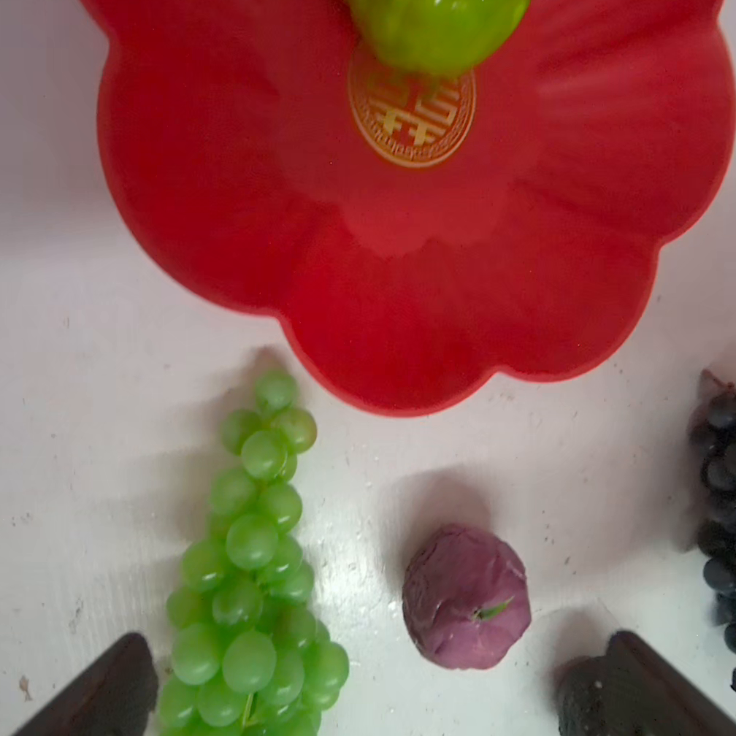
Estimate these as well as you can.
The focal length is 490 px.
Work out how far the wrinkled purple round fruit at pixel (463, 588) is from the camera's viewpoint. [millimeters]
208 millimeters
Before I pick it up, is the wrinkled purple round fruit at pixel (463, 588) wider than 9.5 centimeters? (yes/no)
No
